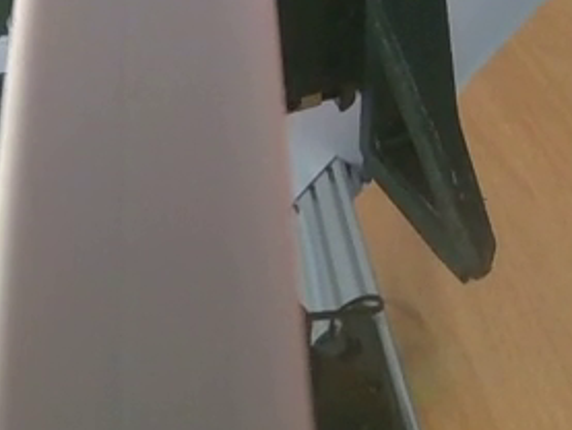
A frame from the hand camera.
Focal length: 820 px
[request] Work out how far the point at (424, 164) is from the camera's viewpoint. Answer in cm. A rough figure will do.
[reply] About 21 cm.
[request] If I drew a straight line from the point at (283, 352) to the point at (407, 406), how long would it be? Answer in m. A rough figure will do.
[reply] About 0.59 m.
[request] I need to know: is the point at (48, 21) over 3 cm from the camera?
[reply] Yep.
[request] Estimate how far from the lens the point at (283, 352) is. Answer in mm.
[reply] About 58 mm.
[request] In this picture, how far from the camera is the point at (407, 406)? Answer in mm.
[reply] About 630 mm.
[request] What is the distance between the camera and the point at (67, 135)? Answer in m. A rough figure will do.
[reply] About 0.06 m.
